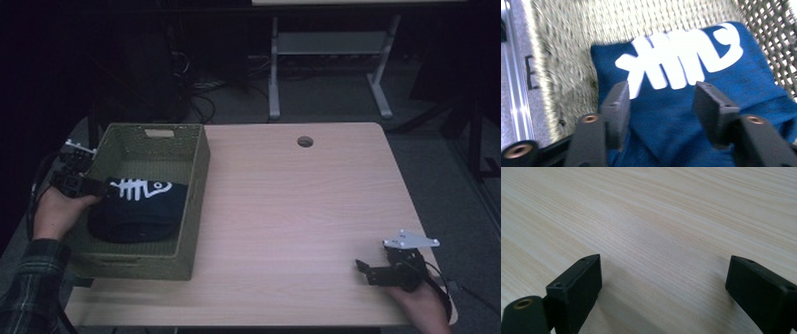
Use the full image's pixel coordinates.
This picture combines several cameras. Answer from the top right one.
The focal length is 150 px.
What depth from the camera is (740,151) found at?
0.062 m

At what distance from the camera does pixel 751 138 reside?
0.056m

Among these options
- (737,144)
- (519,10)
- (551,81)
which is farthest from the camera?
(519,10)

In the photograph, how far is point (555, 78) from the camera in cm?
10.9

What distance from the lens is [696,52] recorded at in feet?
0.632

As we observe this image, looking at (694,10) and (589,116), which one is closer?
(589,116)

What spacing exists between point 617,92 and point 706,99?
51mm

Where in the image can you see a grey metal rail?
(514, 80)

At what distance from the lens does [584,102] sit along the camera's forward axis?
5.95 inches

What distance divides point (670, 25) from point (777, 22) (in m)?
0.142

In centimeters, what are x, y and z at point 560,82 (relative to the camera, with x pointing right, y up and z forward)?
(-6.8, 0.1, 11.5)

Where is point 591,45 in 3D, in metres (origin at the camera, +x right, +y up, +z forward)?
(-0.085, 0.057, 0.222)

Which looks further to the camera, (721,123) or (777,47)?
(777,47)

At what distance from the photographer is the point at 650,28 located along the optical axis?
233 millimetres

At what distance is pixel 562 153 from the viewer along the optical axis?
0.211 feet

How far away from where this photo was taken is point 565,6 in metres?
0.189

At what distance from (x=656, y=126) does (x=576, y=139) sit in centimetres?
12.4

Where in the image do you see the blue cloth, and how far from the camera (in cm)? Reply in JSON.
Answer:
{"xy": [714, 69], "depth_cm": 18.8}

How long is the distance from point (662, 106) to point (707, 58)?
0.084 meters
